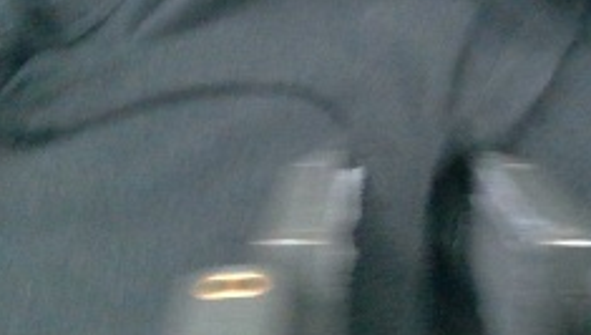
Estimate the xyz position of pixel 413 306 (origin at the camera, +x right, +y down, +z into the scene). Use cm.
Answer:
(2.1, 2.4, 9.4)

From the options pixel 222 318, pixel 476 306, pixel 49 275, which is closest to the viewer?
pixel 222 318

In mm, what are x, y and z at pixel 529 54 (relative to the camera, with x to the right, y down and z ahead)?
(59, -29, 132)

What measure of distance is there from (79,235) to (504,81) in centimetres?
10.4

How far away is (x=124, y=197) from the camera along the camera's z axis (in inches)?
5.20

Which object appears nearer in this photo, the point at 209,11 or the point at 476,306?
the point at 476,306

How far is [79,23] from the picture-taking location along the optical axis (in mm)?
182

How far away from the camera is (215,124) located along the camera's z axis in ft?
0.465

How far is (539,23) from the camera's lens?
0.140 metres

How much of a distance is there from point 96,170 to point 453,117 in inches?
3.45

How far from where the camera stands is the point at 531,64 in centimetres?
12.9

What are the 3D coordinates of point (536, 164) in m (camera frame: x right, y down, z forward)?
(0.050, -0.001, 0.108)

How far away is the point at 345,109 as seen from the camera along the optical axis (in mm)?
132

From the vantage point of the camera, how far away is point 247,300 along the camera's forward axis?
66 mm

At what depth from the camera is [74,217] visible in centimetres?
13.2

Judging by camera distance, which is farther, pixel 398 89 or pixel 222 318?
pixel 398 89

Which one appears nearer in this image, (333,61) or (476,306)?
(476,306)

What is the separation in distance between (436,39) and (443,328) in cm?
8.1

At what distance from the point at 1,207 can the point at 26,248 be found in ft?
0.059

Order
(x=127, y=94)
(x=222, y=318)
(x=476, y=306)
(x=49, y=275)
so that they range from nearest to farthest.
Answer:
1. (x=222, y=318)
2. (x=476, y=306)
3. (x=49, y=275)
4. (x=127, y=94)

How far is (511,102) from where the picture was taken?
0.395 ft

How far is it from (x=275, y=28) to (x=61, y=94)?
63mm

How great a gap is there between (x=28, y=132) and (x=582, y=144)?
5.56 inches
